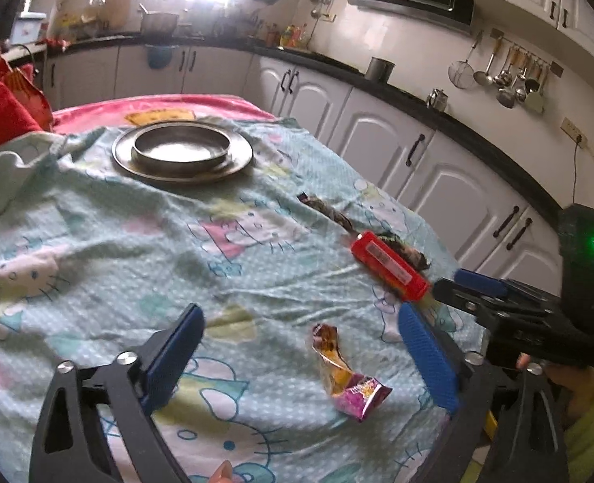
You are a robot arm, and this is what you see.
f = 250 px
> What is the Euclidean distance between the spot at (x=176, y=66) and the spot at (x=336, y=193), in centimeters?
They're about 133.7 centimeters apart.
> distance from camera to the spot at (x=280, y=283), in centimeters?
Its depth is about 20.6 centimeters.
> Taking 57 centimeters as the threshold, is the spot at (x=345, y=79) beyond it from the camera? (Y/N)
Y
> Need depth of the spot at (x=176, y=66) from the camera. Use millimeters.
I'd estimate 1015 millimeters.
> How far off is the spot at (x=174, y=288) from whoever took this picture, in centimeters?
Its depth is about 16.8 centimeters.
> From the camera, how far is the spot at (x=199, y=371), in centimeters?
13.2 centimeters from the camera.
